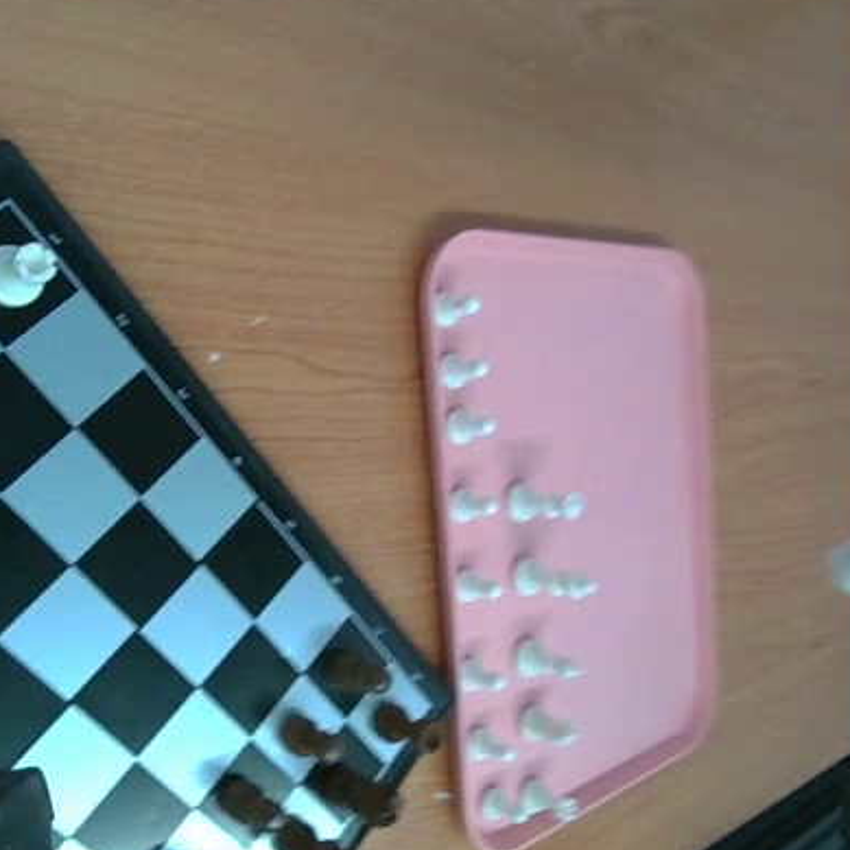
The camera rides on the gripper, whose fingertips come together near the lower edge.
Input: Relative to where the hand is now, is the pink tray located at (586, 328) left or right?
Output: Right, I think.
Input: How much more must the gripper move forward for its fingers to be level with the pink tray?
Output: Looks like 393 mm.
